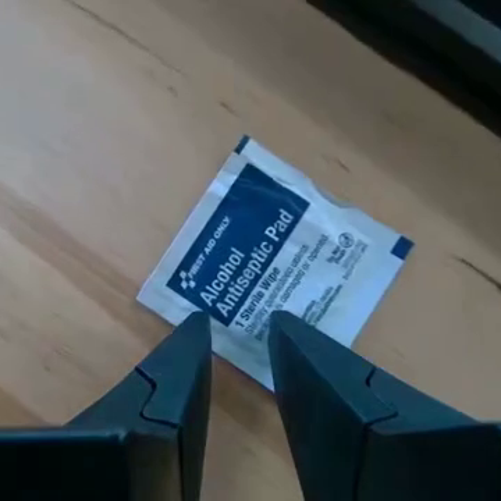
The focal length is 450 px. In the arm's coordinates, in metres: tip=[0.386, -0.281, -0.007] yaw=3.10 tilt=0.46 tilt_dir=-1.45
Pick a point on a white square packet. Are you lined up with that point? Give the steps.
White square packet: pixel (272, 265)
Going straight down, the gripper lands at: (247, 328)
Gap right in the picture ~ 0.005 m
Gap up in the picture ~ 0.015 m
Picture right, in the arm's axes = (cos(yaw), sin(yaw)) = (cos(3.10), sin(3.10)) = (-0.999, 0.042)
Picture up, in the arm's axes = (-sin(yaw), cos(yaw)) = (-0.042, -0.999)
Move = gap right * picture right + gap up * picture up = 0.005 * (-0.999, 0.042) + 0.015 * (-0.042, -0.999) = (-0.006, -0.015) m
New position = tip + move = (0.386, -0.281) + (-0.006, -0.015) = (0.380, -0.296) m
Length of the move = sqrt((-0.006)**2 + (-0.015)**2) = 0.016 m
Lined up (within 0.02 m)? 0.016 < 0.02, so yes
